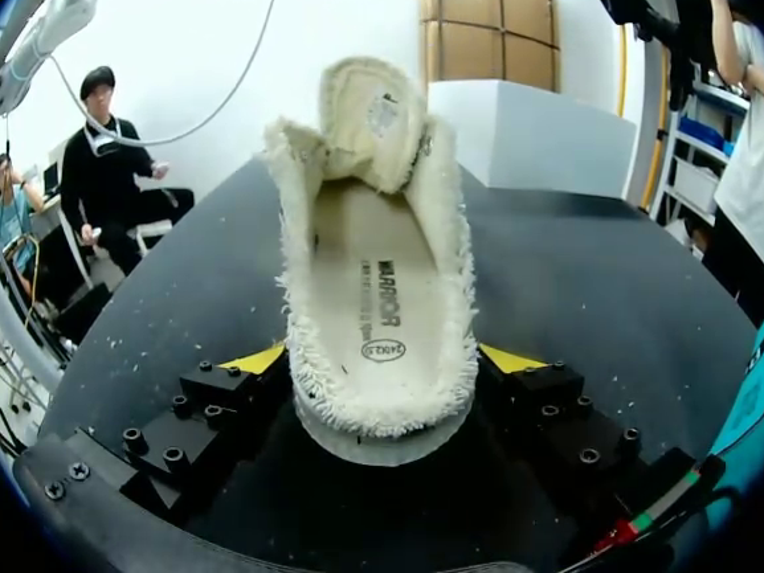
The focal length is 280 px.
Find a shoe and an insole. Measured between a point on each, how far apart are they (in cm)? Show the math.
Shoe: at (359, 404), depth ≈ 7.0 cm
Insole: at (367, 342), depth ≈ 11.1 cm
Offset in the image plane ≈ 0.5 cm
Depth offset = 11.1 − 7.0 = 4.1 cm
Straight-line distance = √(offset in the image plane² + depth offset²) = √(0.5² + 4.1²) = 4.1 cm
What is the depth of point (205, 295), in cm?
16.3
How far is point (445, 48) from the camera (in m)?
1.078
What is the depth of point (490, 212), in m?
0.277
